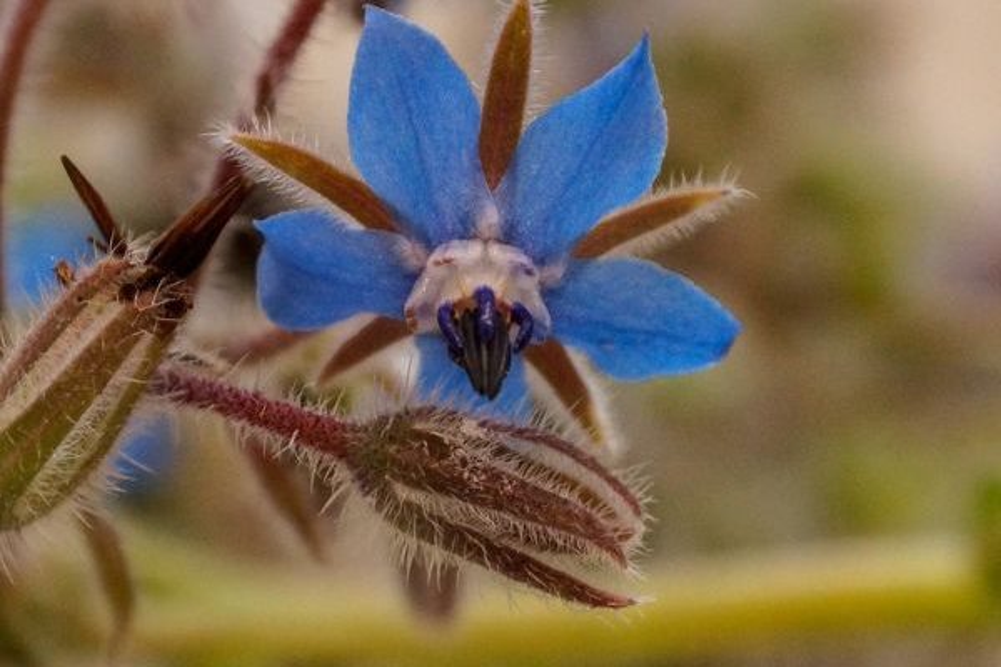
I'm curious how wide the blue petal @ (416, 129) is. Tell me briefly. -> About 7 mm across.
